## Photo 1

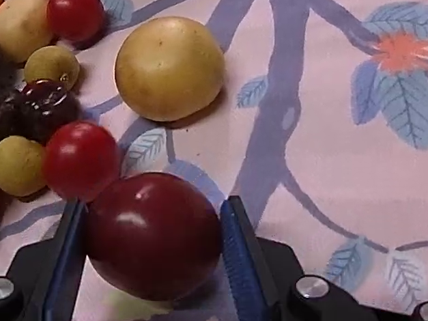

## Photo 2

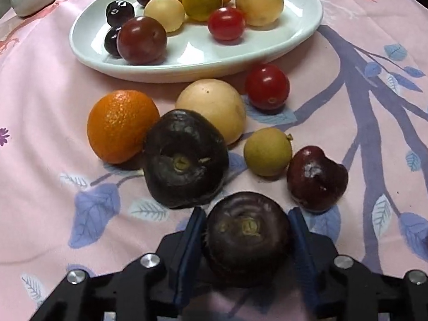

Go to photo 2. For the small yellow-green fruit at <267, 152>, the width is 0.026 meters.
